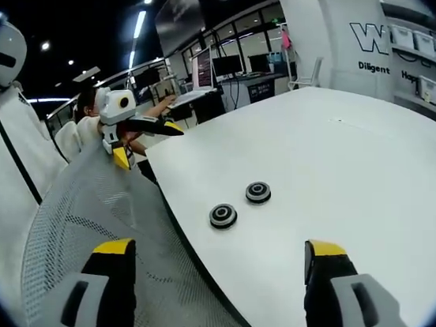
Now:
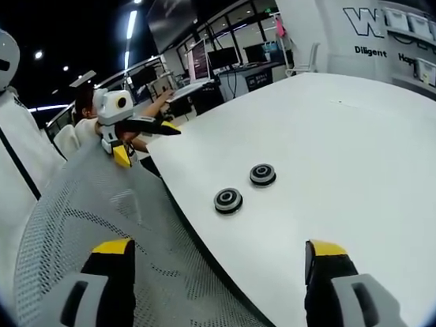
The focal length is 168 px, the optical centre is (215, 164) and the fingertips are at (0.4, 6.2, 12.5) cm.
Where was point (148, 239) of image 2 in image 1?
[143, 244]
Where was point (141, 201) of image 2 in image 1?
[137, 206]
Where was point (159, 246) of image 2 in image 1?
[153, 251]
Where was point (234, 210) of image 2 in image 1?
[229, 225]
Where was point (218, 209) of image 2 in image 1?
[213, 224]
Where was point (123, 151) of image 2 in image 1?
[123, 153]
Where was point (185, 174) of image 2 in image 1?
[182, 184]
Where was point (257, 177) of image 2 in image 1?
[253, 195]
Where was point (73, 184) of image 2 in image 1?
[74, 189]
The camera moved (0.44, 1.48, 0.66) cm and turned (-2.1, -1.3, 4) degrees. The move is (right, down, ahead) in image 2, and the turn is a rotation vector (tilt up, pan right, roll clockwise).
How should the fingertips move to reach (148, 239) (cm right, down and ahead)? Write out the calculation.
In image 1: (143, 244)
Lens distortion: too large to triangulate
Estimated depth ≈ 21.6 cm
Right of the camera ≈ -9.8 cm
Down from the camera ≈ 11.1 cm
Offset = (right, down, depth) - fingertips = (-9.8, 11.1, 21.6) - (0.4, 6.2, 12.5) = (-10.2, 4.9, 9.1) cm
Between the fingers? no
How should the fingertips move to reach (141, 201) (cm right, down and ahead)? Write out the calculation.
In image 1: (137, 206)
Lens distortion: too large to triangulate
Estimated depth ≈ 27.7 cm
Right of the camera ≈ -13.2 cm
Down from the camera ≈ 6.7 cm
Offset = (right, down, depth) - fingertips = (-13.2, 6.7, 27.7) - (0.4, 6.2, 12.5) = (-13.6, 0.5, 15.2) cm
Between the fingers? no
